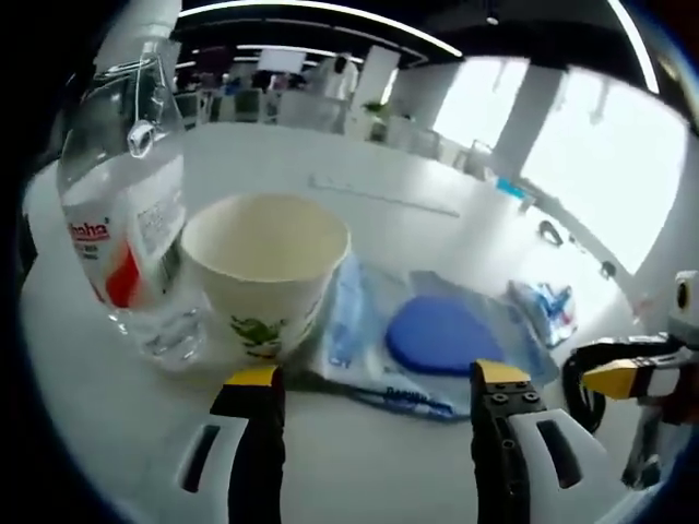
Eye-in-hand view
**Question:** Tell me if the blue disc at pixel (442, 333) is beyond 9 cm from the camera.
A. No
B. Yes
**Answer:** B

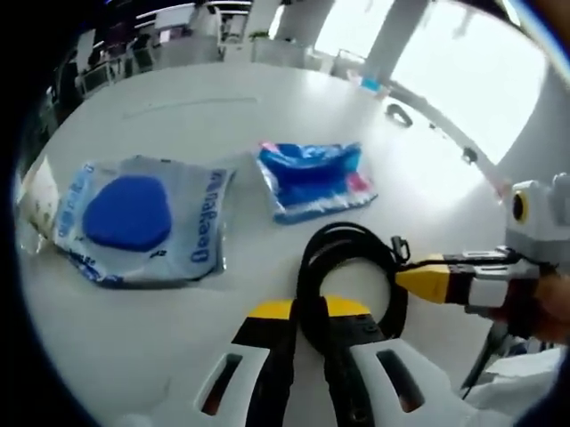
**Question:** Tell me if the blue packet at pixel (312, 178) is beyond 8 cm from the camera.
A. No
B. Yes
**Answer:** B

